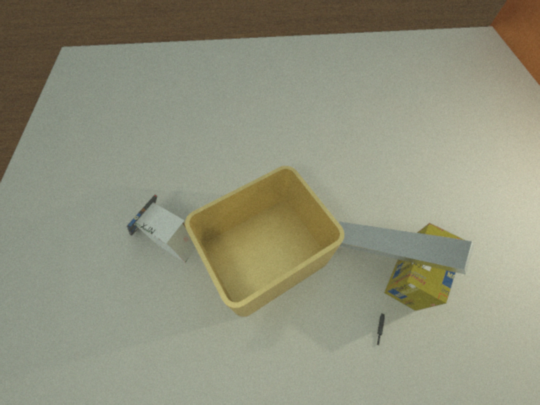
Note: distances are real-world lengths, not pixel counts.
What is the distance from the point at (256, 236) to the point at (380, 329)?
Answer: around 0.283 metres
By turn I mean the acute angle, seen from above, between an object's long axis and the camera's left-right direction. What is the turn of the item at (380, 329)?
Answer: around 70 degrees
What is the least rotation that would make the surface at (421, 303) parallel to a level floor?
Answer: around 90 degrees
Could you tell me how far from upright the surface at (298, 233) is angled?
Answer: around 90 degrees
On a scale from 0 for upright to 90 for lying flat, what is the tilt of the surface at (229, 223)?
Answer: around 0 degrees
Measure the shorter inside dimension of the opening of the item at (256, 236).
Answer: around 0.160 metres
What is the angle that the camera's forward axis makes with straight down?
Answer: around 28 degrees
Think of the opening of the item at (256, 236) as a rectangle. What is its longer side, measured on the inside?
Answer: around 0.202 metres
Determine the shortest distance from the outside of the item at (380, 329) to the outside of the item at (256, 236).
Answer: around 0.128 metres
